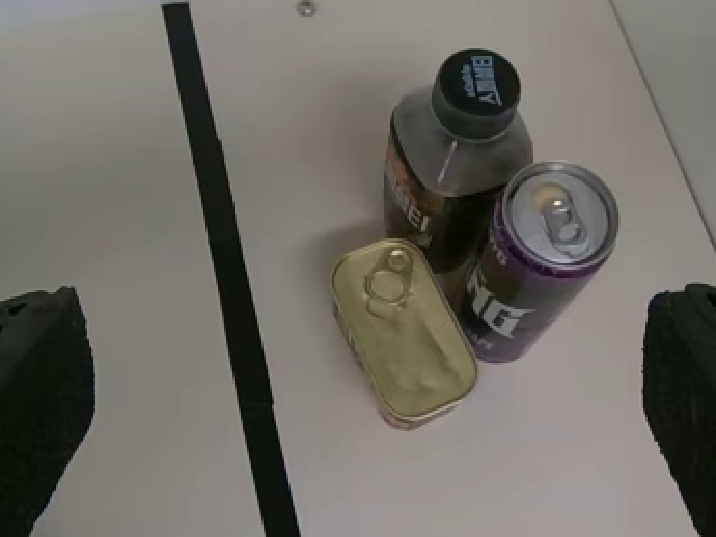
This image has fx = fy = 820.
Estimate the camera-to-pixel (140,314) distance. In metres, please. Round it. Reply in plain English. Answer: I'd say 0.49 meters.
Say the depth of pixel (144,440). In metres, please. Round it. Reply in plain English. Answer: That's 0.47 meters.
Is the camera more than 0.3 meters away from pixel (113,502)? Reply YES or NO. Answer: YES.
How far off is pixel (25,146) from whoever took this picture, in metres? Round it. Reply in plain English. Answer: It's 0.53 meters away.
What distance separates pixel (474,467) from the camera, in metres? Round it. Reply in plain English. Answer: Somewhere near 0.47 meters.
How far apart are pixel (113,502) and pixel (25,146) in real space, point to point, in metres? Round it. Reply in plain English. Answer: Around 0.23 meters.
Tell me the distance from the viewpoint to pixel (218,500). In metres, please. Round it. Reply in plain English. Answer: 0.45 meters.
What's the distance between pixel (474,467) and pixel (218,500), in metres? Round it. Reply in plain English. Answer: Looks like 0.14 meters.
